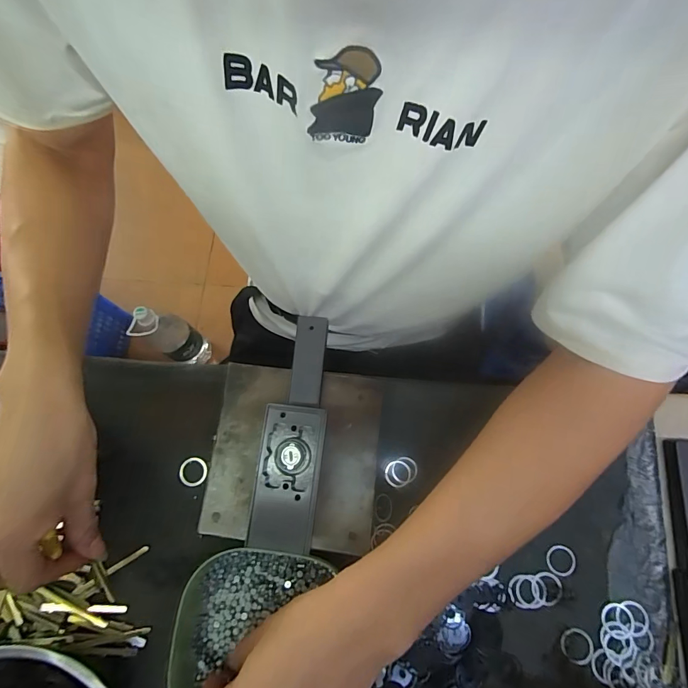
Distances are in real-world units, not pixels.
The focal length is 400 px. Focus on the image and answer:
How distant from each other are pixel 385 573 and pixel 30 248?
369mm

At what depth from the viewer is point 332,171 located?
0.911 ft

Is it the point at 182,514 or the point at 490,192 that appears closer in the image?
the point at 490,192

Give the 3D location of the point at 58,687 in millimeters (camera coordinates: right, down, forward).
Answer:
(-215, 259, 298)

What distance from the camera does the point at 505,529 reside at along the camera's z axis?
0.823ft

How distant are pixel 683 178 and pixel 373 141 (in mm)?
165

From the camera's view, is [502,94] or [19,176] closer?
[502,94]

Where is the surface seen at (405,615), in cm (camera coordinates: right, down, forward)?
(3.6, 16.2, 23.6)

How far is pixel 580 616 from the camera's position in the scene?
331 mm

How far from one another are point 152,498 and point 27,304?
0.20 metres

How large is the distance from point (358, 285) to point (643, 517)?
32.9 centimetres

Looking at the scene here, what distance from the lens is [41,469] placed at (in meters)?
0.27

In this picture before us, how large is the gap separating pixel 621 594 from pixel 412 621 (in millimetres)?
222

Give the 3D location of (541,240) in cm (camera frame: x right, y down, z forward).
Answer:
(13.8, -7.3, 27.8)

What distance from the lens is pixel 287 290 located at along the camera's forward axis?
1.383ft

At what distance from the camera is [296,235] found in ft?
1.10

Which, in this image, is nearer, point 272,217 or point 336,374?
point 272,217

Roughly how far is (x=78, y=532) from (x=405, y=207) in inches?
13.96

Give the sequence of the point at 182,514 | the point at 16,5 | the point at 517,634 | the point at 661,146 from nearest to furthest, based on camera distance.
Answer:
the point at 661,146, the point at 16,5, the point at 517,634, the point at 182,514

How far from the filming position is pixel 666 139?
195 millimetres

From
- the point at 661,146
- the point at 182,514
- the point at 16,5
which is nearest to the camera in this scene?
the point at 661,146

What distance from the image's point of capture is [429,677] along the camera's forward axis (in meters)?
0.32

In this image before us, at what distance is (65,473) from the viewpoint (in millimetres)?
282
